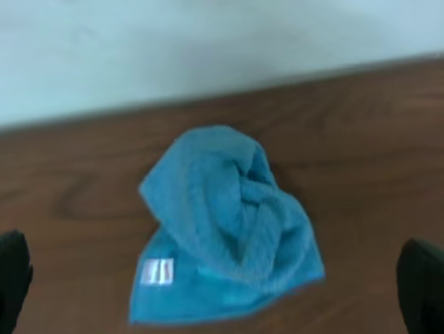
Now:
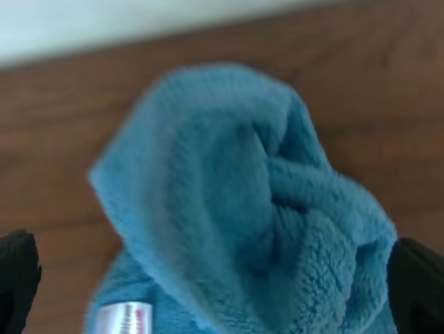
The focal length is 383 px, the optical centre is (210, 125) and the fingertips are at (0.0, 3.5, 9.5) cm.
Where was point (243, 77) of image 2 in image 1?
[228, 134]
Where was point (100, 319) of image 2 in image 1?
[145, 266]
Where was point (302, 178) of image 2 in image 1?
[258, 189]
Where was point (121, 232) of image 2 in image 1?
[159, 217]
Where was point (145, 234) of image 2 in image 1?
[174, 216]
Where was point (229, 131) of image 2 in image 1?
[219, 163]
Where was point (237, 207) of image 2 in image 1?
[222, 203]
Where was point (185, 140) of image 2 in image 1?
[195, 167]
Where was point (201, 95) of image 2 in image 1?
[205, 143]
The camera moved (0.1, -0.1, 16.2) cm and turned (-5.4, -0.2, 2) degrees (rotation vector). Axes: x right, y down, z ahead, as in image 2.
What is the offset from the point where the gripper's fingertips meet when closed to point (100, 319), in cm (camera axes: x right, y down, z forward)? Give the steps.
In image 1: (145, 266)
Lens distortion: small
Without the rotation = (145, 266) rotated by (5.4, 0.2, -2) degrees = (152, 228)
Parallax in y = 228 - 319 = -91 px
Pixels from centre = 228 - 125 = 103 px
Depth = (focal length · move down - pixels from centre · move ahead) / parallax = (383 · (-0.1) - 103 · 16.2) / (-91) = (-38.3 - 1668.6) / (-91) = -1706.9 / (-91) = 18.8 cm
Right of the camera = (x - centre x) · depth / focal length = (100 - 210) · 18.8 / 383 = -5.4 cm
Down from the camera = (y - centre y) · depth / focal length = (319 - 125) · 18.8 / 383 = 9.5 cm
Offset = (right, down, depth) - fingertips = (-5.4, 9.5, 18.8) - (0.0, 3.5, 9.5) = (-5.4, 6.0, 9.3) cm
Is that point where the fingertips would close? no
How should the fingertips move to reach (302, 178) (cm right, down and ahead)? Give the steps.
In image 1: (258, 189)
Lens distortion: small
Without the rotation = (258, 189) rotated by (5.4, 0.2, -2) degrees = (260, 151)
Parallax in x = 260 - 302 = -42 px
Pixels from centre = 260 - 210 = 50 px
Depth = (focal length · move right - pixels from centre · move ahead) / parallax = (383 · 0.1 - 50 · 16.2) / (-42) = (38.3 - 810) / (-42) = -771.7 / (-42) = 18.4 cm
Right of the camera = (x - centre x) · depth / focal length = (302 - 210) · 18.4 / 383 = 4.4 cm
Down from the camera = (y - centre y) · depth / focal length = (178 - 125) · 18.4 / 383 = 2.5 cm
Offset = (right, down, depth) - fingertips = (4.4, 2.5, 18.4) - (0.0, 3.5, 9.5) = (4.4, -1.0, 8.9) cm
Is that point where the fingertips would close? no
